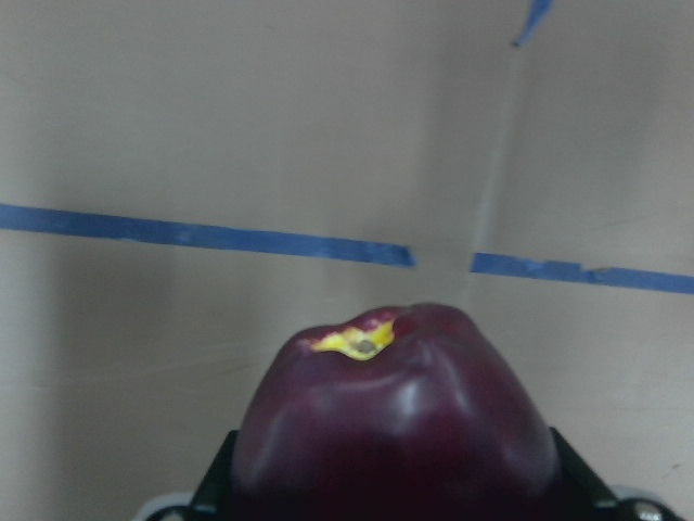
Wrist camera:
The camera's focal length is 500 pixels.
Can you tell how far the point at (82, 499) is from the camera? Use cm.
That's 23.5 cm.
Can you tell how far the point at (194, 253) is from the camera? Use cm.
That's 21.7 cm.
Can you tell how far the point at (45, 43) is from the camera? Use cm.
That's 19.1 cm.
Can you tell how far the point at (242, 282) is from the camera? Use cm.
That's 22.4 cm.
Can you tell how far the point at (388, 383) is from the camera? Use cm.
That's 14.9 cm.
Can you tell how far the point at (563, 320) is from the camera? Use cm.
That's 25.7 cm.
